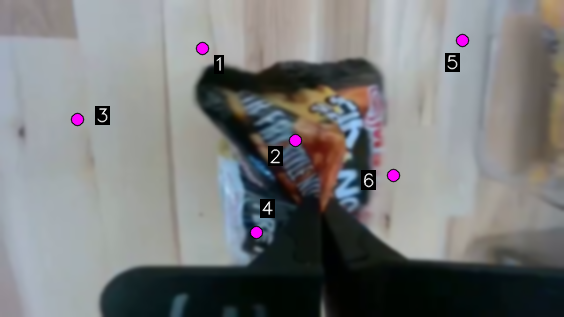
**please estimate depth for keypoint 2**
10.0 centimetres

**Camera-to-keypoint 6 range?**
20.1 centimetres

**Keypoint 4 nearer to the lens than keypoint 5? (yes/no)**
yes

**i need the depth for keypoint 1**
16.2 centimetres

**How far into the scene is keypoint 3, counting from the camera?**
15.7 centimetres

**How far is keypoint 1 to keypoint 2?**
9.8 centimetres

